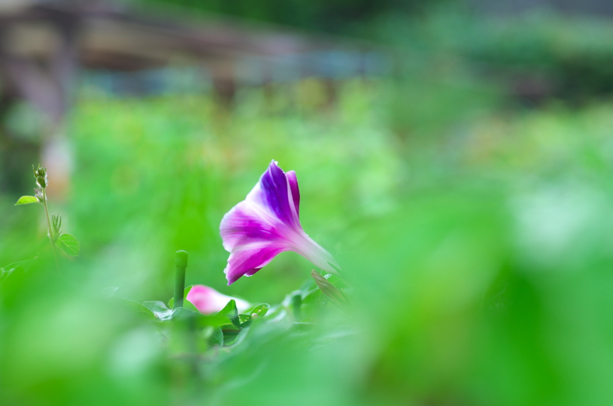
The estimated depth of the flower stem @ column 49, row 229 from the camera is 44.3 centimeters.
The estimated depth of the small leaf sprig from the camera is 46.1 centimeters.
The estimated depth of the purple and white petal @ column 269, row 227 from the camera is 53.1 centimeters.
